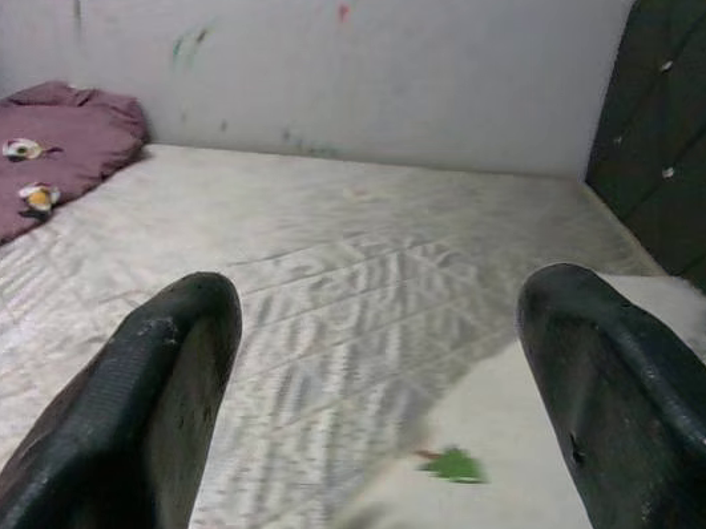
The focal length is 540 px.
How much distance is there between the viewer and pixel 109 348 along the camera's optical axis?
0.068 m

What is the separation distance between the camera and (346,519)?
1.399 ft

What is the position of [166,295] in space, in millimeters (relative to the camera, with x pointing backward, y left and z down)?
(-83, 29, 5)

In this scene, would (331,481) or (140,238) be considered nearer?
(331,481)

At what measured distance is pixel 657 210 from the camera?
104.3cm

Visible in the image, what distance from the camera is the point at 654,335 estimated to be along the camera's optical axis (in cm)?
7.0

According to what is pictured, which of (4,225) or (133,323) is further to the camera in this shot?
(4,225)

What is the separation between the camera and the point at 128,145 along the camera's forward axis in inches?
53.72

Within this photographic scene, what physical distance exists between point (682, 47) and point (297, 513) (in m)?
1.047

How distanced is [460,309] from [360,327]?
17.2 cm

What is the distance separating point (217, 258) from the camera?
0.962 metres

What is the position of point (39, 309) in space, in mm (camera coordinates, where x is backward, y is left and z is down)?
(-797, 466, 66)

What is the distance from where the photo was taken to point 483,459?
42.8 centimetres

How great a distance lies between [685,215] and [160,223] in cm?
96.8

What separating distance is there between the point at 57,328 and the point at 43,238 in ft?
1.036

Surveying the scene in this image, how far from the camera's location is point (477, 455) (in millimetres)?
432

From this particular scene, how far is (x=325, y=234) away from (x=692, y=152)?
0.671 meters

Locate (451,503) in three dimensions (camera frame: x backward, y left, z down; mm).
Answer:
(-401, -72, 177)

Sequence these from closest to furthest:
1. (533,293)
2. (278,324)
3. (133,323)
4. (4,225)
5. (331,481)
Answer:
1. (133,323)
2. (533,293)
3. (331,481)
4. (278,324)
5. (4,225)

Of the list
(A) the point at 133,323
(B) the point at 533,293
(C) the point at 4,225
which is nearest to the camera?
(A) the point at 133,323

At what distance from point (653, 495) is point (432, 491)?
37.7 centimetres

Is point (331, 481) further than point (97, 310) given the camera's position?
No

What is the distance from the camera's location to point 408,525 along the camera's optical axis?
15.67 inches
